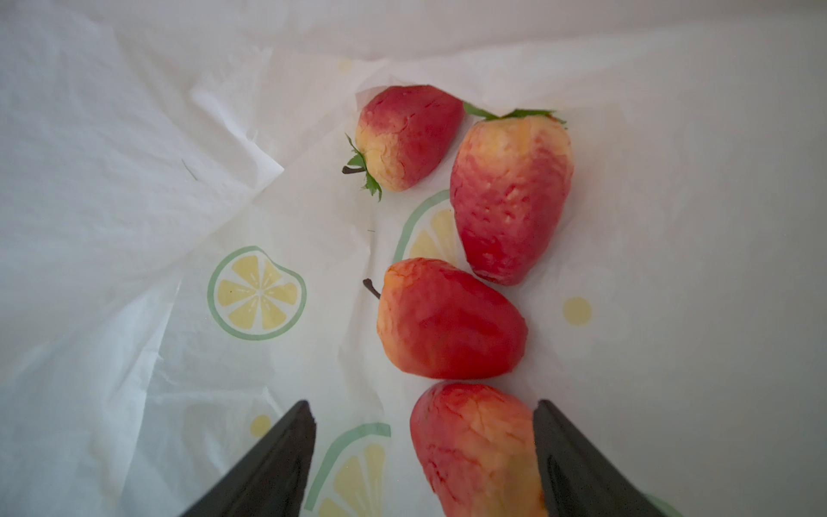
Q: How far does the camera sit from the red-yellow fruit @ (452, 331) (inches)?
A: 5.1 in
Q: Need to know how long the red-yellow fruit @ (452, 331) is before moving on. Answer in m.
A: 0.070 m
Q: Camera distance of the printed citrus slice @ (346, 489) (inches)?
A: 6.9 in
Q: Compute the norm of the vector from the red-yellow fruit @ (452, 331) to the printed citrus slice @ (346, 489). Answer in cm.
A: 12.5 cm
